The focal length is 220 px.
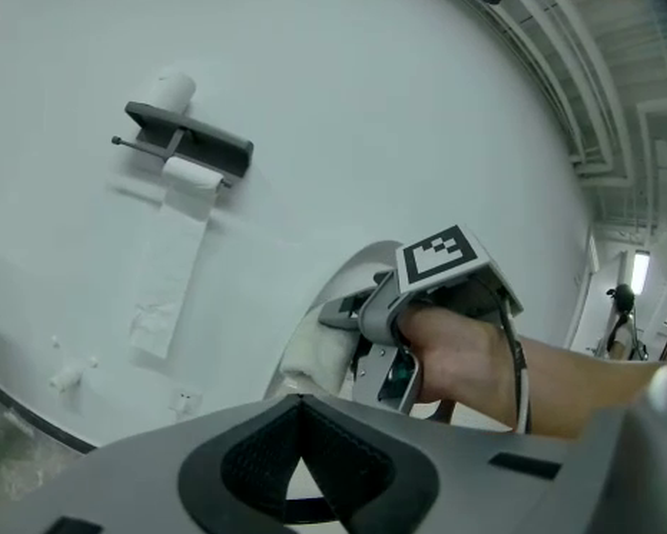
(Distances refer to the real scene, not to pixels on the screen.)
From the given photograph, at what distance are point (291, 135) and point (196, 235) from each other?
323 mm

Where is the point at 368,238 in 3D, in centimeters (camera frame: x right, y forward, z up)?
(9.2, 57.4, 7.6)

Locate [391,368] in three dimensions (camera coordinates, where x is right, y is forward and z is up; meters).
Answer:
(0.044, 0.148, -0.073)

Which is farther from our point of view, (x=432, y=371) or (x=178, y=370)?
(x=178, y=370)

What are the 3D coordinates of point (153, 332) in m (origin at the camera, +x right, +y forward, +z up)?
(-0.381, 0.350, -0.134)

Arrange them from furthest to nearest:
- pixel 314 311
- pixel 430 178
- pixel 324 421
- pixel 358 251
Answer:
pixel 430 178, pixel 358 251, pixel 314 311, pixel 324 421

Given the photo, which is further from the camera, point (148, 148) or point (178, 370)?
point (178, 370)

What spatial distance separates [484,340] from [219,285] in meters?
0.479

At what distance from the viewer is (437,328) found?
146mm

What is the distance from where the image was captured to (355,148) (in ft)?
1.783

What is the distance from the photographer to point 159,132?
343 millimetres

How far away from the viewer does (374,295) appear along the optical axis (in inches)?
6.97

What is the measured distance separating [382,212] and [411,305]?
46.7 centimetres

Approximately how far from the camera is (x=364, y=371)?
162 millimetres

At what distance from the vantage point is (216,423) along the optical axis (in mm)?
64

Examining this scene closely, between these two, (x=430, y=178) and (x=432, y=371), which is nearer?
(x=432, y=371)

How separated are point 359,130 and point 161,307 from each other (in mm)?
647

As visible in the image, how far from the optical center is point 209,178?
338 mm

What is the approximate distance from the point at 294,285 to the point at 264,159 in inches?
12.03

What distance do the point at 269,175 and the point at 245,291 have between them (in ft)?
0.905

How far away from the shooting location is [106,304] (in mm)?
336

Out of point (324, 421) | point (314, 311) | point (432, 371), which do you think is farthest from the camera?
point (314, 311)

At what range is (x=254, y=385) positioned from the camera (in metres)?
0.491
